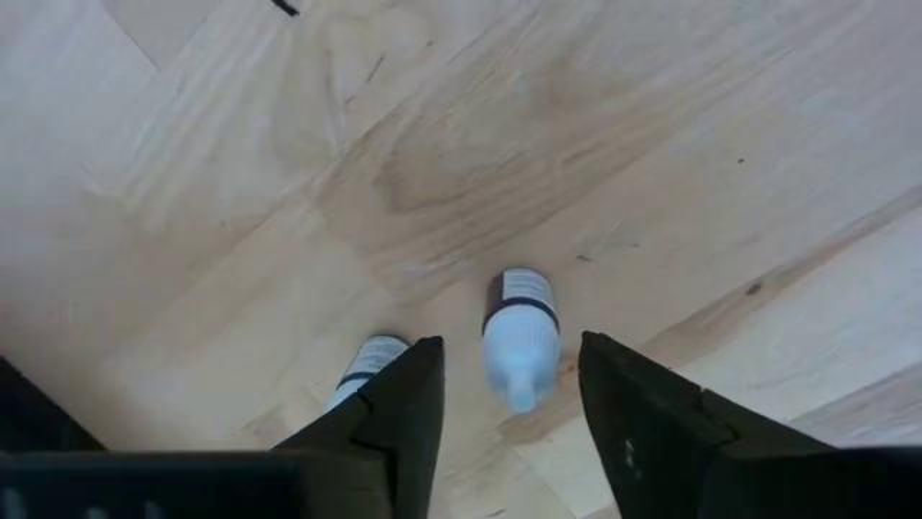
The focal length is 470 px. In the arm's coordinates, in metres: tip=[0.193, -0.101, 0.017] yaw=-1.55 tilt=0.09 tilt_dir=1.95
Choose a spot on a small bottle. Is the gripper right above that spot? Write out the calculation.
Small bottle: pixel (520, 323)
Going straight down, the gripper lands at: (507, 345)
Offset right in the image ≈ 0.002 m
Offset up in the image ≈ 0.008 m
Image right, in the arm's axes = (cos(yaw), sin(yaw)) = (cos(-1.55), sin(-1.55)) = (0.021, -1.000)
Image up, in the arm's axes = (-sin(yaw), cos(yaw)) = (1.000, 0.021)
Move = offset right × image right + offset up × image up = 0.002 × (0.021, -1.000) + 0.008 × (1.000, 0.021) = (0.008, -0.002) m
New position = tip + move = (0.193, -0.101) + (0.008, -0.002) = (0.201, -0.103) m
Distance to move = √(0.008² + (-0.002)²) = 0.008 m
Lined up (within 0.02 m)? 0.008 < 0.02, so yes
